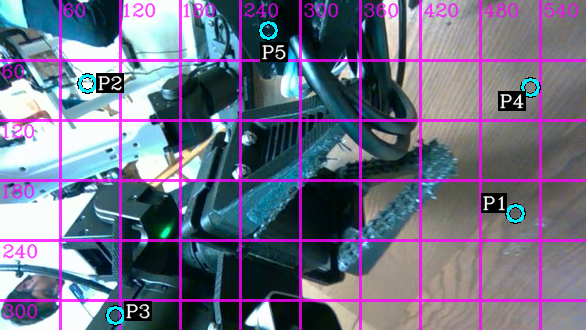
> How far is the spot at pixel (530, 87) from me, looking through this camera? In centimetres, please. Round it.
Close to 27cm.
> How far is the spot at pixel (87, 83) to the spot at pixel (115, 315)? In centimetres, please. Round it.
Just about 335cm.
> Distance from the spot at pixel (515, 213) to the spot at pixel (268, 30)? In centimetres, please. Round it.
The distance is about 40cm.
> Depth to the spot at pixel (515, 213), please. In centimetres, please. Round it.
It's roughly 35cm from the lens.
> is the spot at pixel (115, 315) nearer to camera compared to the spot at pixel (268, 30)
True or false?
false
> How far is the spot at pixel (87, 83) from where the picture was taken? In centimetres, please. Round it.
284cm.
